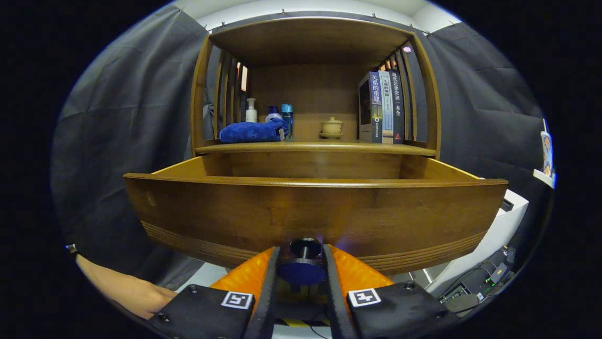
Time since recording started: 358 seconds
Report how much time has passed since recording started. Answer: 358 seconds
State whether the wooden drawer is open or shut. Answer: The drawer is open.
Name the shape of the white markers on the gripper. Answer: Square
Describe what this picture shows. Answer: A gripper with orange fingers is in front of a wooden cabinet with a drawer, and the shelf above holds books, bottles, a blue cloth and a small pot.
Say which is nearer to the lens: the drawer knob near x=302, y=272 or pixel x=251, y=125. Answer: the drawer knob near x=302, y=272
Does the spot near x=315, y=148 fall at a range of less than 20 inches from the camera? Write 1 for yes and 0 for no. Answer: 1
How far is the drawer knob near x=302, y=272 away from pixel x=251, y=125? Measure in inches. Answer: 18.0 inches
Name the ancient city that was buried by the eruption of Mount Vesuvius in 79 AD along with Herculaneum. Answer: Pompeii was buried by the eruption along with Herculaneum.
